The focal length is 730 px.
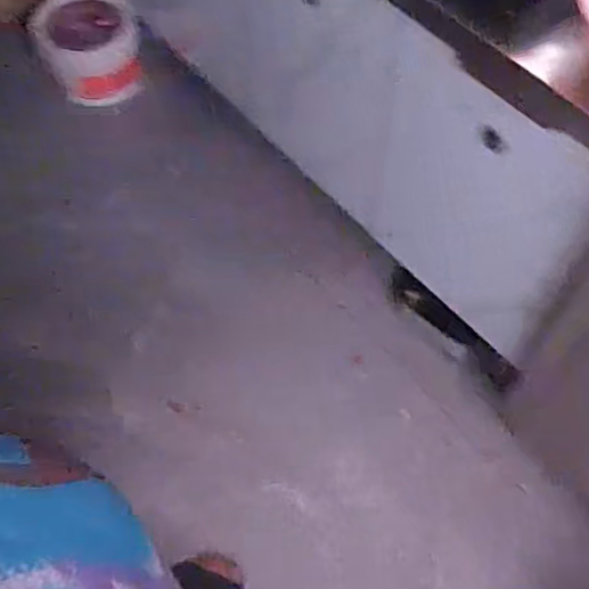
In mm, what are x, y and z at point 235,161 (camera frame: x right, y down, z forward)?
(-140, -316, 1717)

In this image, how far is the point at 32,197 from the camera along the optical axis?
173.1 cm

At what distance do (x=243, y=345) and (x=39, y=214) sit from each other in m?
0.56

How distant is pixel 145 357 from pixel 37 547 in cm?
136.1

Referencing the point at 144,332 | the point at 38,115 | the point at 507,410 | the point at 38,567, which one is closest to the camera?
the point at 38,567

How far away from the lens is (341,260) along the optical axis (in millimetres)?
1627

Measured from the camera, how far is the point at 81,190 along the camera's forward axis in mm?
1754

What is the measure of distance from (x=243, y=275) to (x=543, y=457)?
0.76m

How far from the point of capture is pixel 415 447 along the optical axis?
151.8 cm

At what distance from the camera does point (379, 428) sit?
1542 millimetres

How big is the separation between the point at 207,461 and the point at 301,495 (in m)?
0.20

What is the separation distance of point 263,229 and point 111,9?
27.14 inches

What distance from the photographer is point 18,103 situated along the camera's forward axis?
1843 mm

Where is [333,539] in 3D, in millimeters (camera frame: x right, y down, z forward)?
(79, 483, 1486)

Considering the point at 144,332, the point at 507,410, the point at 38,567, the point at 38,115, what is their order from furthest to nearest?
the point at 38,115, the point at 144,332, the point at 507,410, the point at 38,567

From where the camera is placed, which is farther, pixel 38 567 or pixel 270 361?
pixel 270 361

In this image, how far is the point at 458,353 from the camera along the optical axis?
59.81 inches

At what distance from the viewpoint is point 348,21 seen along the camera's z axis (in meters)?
1.26

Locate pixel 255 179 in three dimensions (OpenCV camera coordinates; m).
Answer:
(-0.090, -0.270, 1.701)

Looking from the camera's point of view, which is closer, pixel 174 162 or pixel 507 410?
pixel 507 410

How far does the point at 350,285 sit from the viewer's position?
1.62m

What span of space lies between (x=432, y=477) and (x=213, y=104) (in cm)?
100.6

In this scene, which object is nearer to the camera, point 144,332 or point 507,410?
point 507,410
